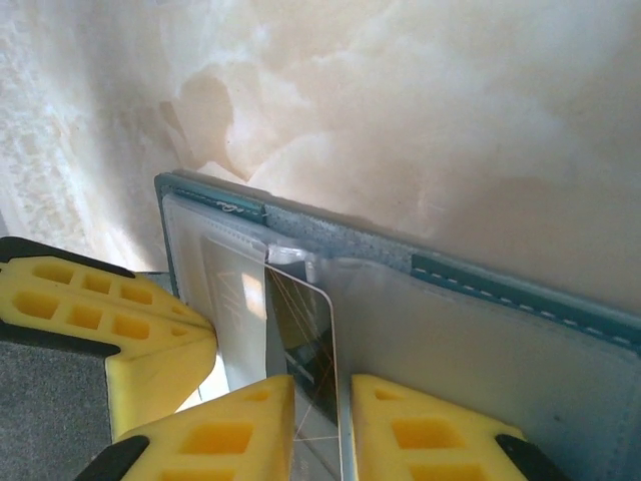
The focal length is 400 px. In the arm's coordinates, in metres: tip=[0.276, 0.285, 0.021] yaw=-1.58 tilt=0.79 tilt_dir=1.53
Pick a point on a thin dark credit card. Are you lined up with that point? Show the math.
Thin dark credit card: pixel (301, 332)
Spot straight below the gripper: (326, 391)
Gap right in the picture ≈ -0.009 m
Gap up in the picture ≈ 0.013 m
Picture right, in the arm's axes = (cos(yaw), sin(yaw)) = (cos(-1.58), sin(-1.58)) = (-0.009, -1.000)
Picture up, in the arm's axes = (-sin(yaw), cos(yaw)) = (1.000, -0.009)
Move = gap right × picture right + gap up × picture up = -0.009 × (-0.009, -1.000) + 0.013 × (1.000, -0.009) = (0.013, 0.009) m
Goal = tip + move = (0.276, 0.285) + (0.013, 0.009) = (0.289, 0.294) m
Length of the move = √(0.013² + 0.009²) = 0.016 m
Lined up (within 0.02 m)? 0.016 < 0.02, so yes
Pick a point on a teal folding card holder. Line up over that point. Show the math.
Teal folding card holder: pixel (501, 291)
Spot straight below the gripper: (326, 391)
Gap right in the picture ≈ 0.031 m
Gap up in the picture ≈ 0.038 m
Picture right, in the arm's axes = (cos(yaw), sin(yaw)) = (cos(-1.58), sin(-1.58)) = (-0.009, -1.000)
Picture up, in the arm's axes = (-sin(yaw), cos(yaw)) = (1.000, -0.009)
Move = gap right × picture right + gap up × picture up = 0.031 × (-0.009, -1.000) + 0.038 × (1.000, -0.009) = (0.038, -0.031) m
Goal = tip + move = (0.276, 0.285) + (0.038, -0.031) = (0.314, 0.254) m
Length of the move = √(0.038² + (-0.031)²) = 0.049 m
Lined up already (within 0.02 m)? 0.049 ≥ 0.02, so no
